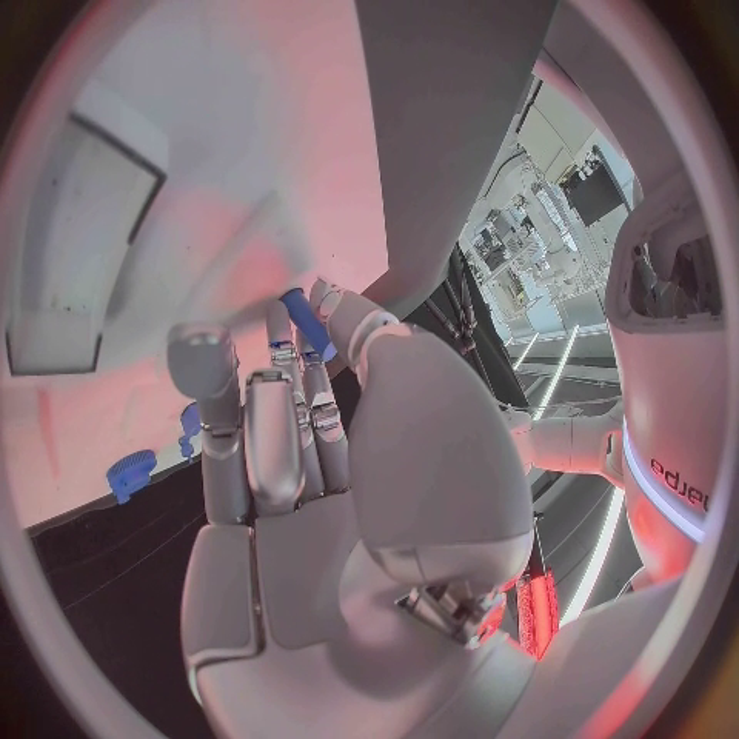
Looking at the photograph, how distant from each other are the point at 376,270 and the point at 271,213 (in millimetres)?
144

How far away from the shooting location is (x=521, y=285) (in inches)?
103.79

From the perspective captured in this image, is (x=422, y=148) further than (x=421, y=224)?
No

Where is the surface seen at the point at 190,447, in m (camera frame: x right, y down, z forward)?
(-0.172, 0.063, 0.160)

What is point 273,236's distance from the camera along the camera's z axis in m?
0.09

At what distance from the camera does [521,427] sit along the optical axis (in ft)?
1.13

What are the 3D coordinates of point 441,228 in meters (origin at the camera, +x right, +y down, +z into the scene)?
(0.097, -0.138, 0.226)

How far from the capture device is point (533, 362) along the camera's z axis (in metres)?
3.69

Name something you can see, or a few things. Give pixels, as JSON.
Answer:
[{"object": "blue peg", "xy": [304, 322]}]

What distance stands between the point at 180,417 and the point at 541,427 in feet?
1.83

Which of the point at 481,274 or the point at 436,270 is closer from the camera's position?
the point at 436,270

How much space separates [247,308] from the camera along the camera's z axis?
11.3 centimetres

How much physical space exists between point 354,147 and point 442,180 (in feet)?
0.35

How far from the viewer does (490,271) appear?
2.84 metres

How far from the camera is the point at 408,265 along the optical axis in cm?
26.5

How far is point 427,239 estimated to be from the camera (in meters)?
0.23

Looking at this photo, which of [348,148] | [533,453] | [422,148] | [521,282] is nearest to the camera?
[348,148]
